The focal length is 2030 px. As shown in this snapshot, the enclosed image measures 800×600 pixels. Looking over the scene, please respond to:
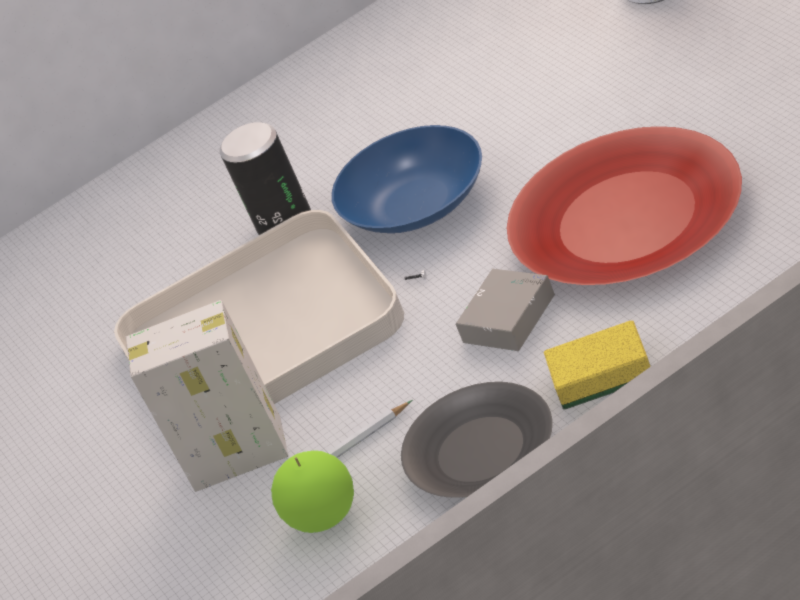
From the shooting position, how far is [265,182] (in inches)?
87.13

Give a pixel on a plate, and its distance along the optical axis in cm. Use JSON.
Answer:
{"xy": [624, 205], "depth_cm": 211.3}

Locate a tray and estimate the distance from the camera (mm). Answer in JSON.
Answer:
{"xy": [287, 301], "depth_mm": 2176}

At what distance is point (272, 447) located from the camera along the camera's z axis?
6.508ft

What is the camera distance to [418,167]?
227.3 cm

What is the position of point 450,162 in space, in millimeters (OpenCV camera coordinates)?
(56, -152, 2254)

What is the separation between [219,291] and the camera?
2.228 meters

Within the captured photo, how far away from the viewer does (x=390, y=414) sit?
1.980m

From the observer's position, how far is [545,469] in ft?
5.004

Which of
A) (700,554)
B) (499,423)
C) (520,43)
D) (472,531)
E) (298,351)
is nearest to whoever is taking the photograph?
(472,531)

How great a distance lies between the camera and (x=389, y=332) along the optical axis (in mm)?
2079

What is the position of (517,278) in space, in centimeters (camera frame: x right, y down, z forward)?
(11.8, -2.2, 204.1)

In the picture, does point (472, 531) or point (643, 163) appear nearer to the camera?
point (472, 531)

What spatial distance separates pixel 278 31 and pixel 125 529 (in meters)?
0.786

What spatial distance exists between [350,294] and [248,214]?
0.189 metres

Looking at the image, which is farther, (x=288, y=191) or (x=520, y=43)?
(x=520, y=43)

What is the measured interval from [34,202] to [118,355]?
0.338 metres

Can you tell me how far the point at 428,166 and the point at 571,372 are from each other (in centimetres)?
43.9

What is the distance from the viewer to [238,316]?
218.4 centimetres
